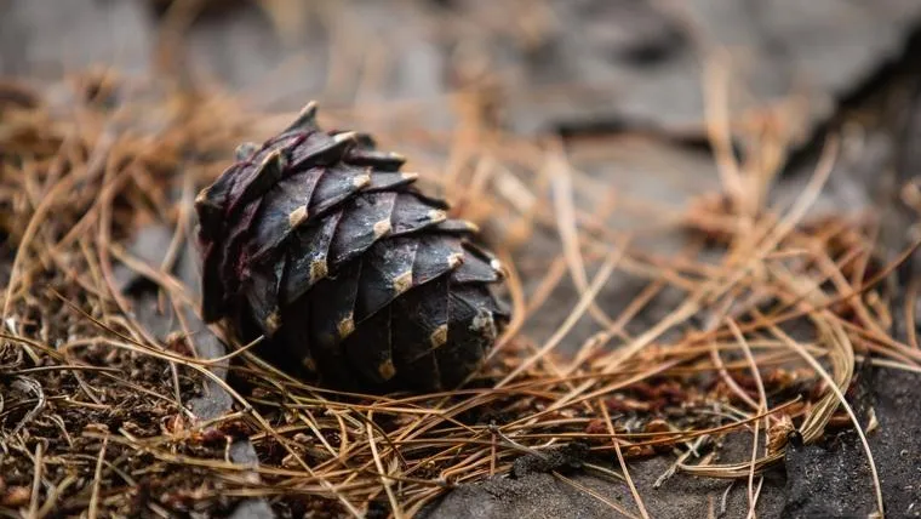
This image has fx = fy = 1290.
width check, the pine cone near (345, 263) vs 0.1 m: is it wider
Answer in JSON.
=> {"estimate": false}
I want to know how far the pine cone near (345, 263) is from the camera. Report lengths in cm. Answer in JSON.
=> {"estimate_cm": 23.9}
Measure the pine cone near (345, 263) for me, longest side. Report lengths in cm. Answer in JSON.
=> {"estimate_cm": 6.0}
